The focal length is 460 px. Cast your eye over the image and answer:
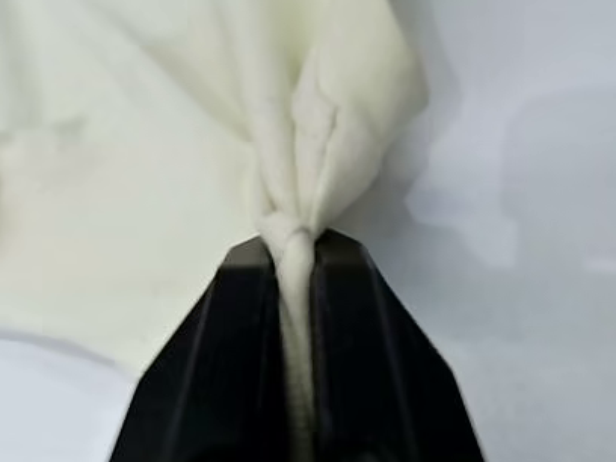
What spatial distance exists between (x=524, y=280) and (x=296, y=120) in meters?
0.062

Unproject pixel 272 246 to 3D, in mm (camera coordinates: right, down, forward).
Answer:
(-6, 3, 78)

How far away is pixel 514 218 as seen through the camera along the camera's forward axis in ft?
0.332

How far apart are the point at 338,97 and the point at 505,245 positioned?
0.050m

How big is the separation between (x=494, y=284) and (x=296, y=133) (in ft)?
0.182

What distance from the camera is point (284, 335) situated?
0.069m

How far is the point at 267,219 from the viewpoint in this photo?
0.082m

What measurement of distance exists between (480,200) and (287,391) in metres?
0.064

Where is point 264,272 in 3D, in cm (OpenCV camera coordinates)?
(-0.7, 0.6, 7.0)

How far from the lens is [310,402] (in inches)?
2.66

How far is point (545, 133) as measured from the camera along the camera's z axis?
0.333 feet

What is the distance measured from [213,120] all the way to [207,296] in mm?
66

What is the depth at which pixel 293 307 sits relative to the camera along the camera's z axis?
0.071m

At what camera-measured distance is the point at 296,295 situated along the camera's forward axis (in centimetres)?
7.2

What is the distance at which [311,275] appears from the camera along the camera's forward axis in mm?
72

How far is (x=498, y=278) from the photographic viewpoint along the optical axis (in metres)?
0.101

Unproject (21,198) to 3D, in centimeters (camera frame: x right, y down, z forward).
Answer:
(-10.1, -1.1, 16.7)

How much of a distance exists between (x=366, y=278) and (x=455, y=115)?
5.5cm
